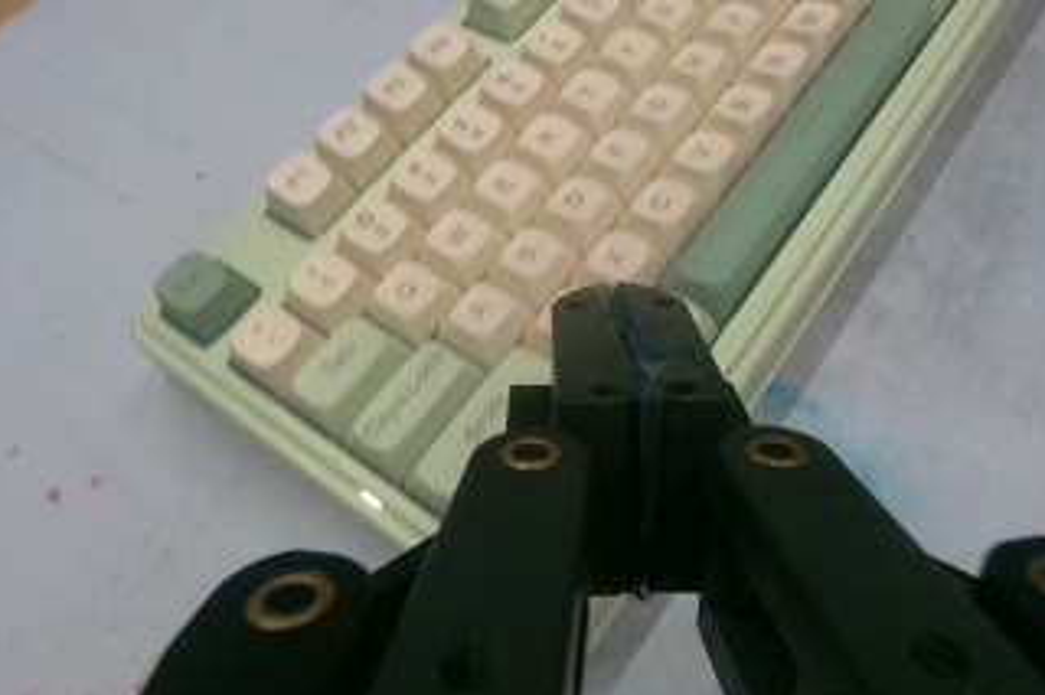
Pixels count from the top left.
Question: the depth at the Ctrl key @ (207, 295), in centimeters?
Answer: I'd estimate 17.0 centimeters.

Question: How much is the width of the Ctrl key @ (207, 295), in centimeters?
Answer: I'd put it at 2.0 centimeters.

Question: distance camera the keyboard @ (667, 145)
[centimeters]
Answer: 18.3 centimeters.

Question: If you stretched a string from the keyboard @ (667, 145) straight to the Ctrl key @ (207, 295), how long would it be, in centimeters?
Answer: roughly 12.0 centimeters

